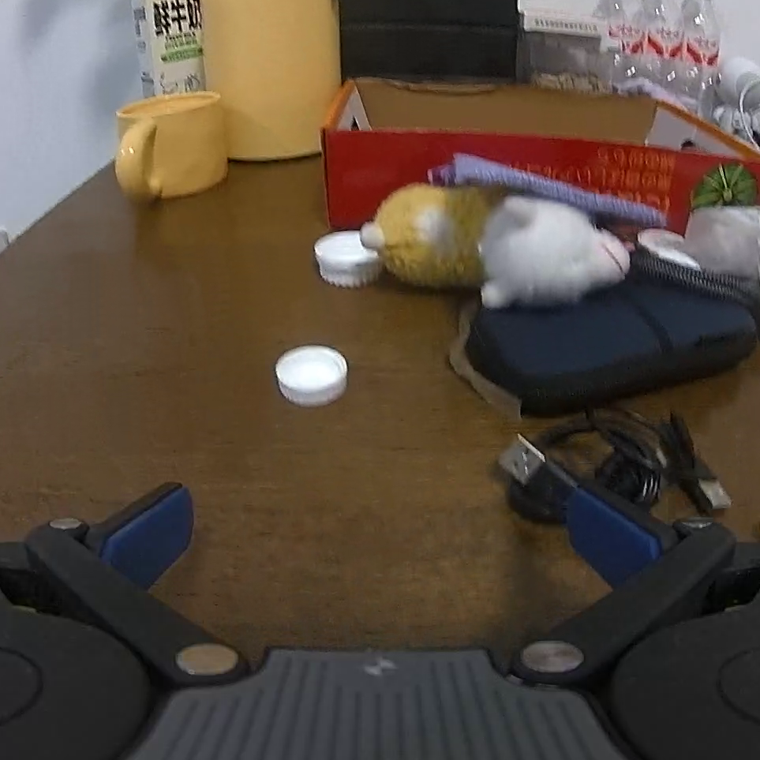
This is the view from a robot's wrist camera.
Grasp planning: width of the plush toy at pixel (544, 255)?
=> Looks like 4.3 cm.
